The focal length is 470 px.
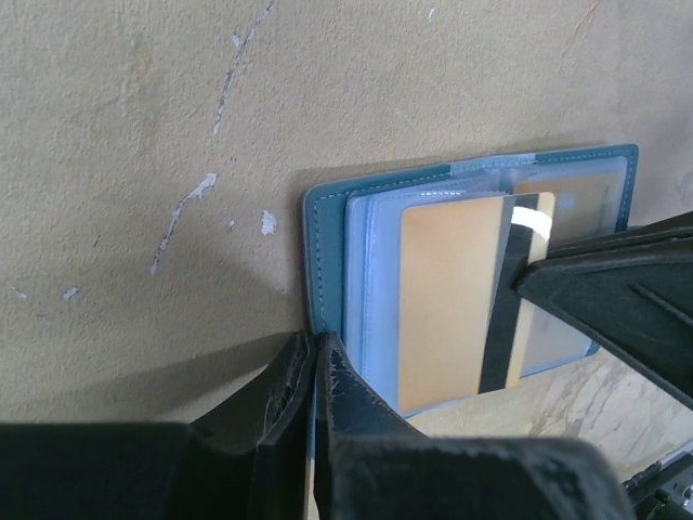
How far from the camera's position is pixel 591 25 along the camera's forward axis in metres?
0.186

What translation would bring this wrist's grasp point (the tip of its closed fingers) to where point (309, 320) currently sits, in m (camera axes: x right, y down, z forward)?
(-0.003, -0.007, 0.005)

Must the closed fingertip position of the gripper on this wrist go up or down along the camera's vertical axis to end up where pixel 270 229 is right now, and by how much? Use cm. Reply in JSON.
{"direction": "up", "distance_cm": 3.5}

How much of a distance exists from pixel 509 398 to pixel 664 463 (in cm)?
30.2

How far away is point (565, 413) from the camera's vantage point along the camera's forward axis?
0.283 metres

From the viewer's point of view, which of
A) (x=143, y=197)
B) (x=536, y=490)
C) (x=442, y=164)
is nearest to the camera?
(x=536, y=490)

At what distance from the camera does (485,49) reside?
6.27 inches

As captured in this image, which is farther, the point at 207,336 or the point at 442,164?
the point at 442,164

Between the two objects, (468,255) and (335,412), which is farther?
(468,255)

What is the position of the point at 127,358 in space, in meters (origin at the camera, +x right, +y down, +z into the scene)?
(-0.059, 0.026, 0.123)

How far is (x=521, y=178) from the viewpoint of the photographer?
0.574 ft

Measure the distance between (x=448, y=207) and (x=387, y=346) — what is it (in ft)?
0.169

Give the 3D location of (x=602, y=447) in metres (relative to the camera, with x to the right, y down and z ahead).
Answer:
(0.185, 0.136, 0.334)

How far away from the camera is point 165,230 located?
0.388 ft

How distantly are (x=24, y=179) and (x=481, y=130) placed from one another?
141mm

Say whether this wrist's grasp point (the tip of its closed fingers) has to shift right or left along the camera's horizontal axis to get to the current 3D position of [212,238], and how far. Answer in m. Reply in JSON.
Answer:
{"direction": "left", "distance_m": 0.027}

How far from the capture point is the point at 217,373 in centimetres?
13.9

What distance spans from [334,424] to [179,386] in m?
0.075

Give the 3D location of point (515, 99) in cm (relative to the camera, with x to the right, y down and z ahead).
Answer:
(6.3, -6.0, 17.5)

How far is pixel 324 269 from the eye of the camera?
0.464 feet

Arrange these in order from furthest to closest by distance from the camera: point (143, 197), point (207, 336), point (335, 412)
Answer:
point (207, 336), point (143, 197), point (335, 412)

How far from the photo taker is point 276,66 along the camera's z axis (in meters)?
0.122

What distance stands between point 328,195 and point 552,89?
11.1 cm

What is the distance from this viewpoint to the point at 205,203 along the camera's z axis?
0.400 ft

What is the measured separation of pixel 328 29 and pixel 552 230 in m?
0.120

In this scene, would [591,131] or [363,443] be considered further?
[591,131]

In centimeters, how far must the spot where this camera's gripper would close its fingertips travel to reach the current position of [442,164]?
7.3
